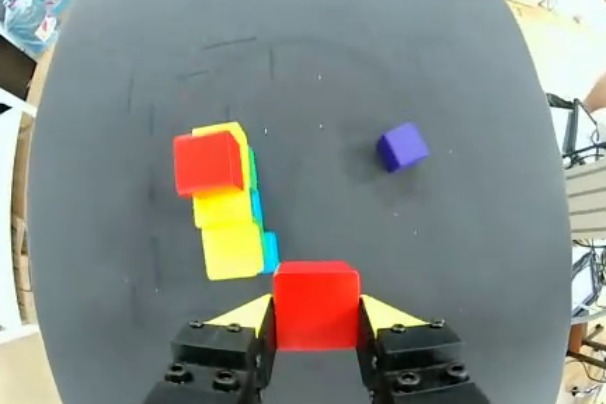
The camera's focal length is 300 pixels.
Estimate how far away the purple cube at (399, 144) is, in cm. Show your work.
Actual size ~ 3.2 cm
Edges: (392, 129), (410, 164)
Size in the image = sqrt((410 - 392)**2 + (164 - 129)**2) = 39 px
Depth = focal length * actual size / size in the image = 300 * 3.2 / 39 = 24.6 cm
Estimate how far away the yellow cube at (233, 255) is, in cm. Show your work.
Actual size ~ 3.2 cm
Edges: (229, 224), (237, 278)
Size in the image = sqrt((237 - 229)**2 + (278 - 224)**2) = 55 px
Depth = focal length * actual size / size in the image = 300 * 3.2 / 55 = 17.5 cm
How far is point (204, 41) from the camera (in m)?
0.28
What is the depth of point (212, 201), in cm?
16.5
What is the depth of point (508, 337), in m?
0.24
